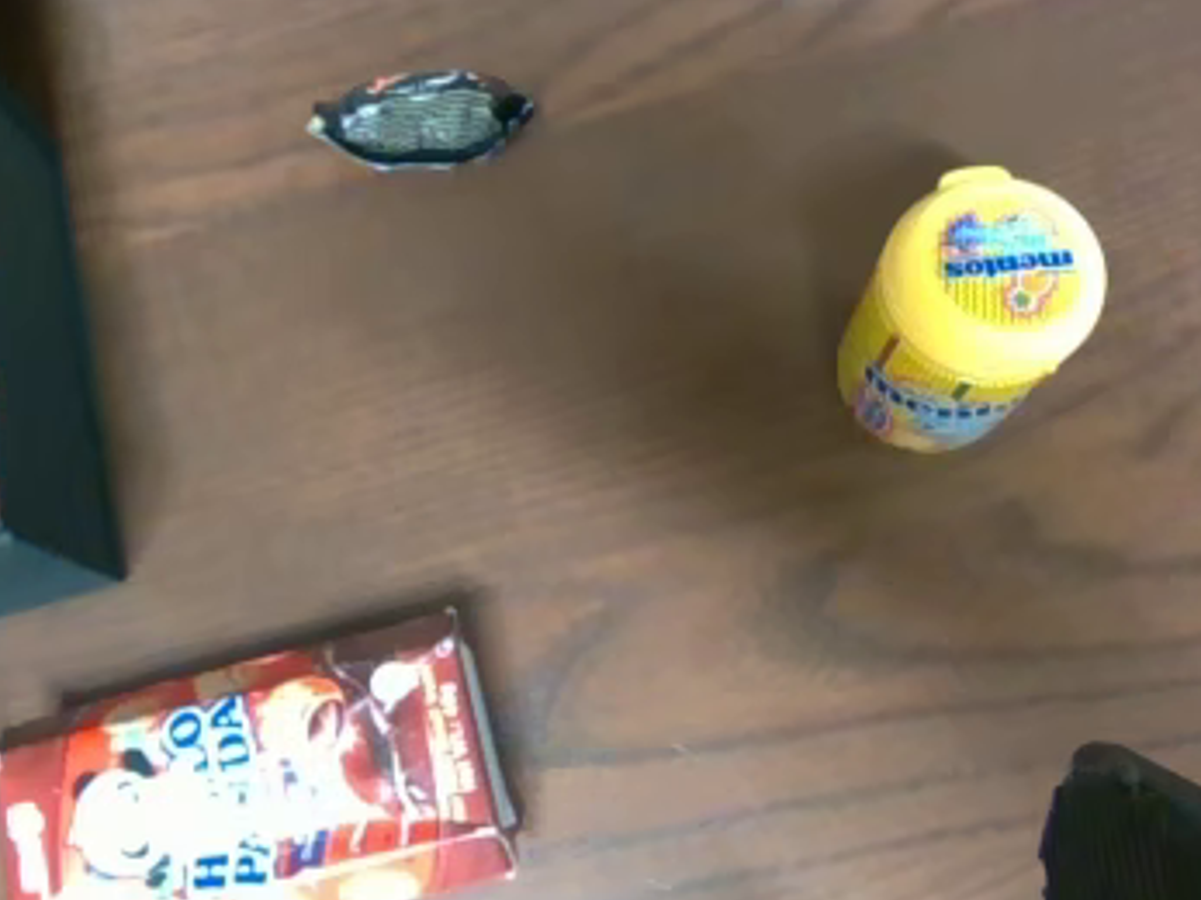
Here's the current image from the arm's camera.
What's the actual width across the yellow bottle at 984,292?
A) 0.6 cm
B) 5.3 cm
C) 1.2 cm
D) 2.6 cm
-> B)
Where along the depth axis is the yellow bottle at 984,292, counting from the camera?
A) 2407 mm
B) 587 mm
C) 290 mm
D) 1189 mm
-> C)
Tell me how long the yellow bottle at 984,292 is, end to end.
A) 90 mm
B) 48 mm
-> A)
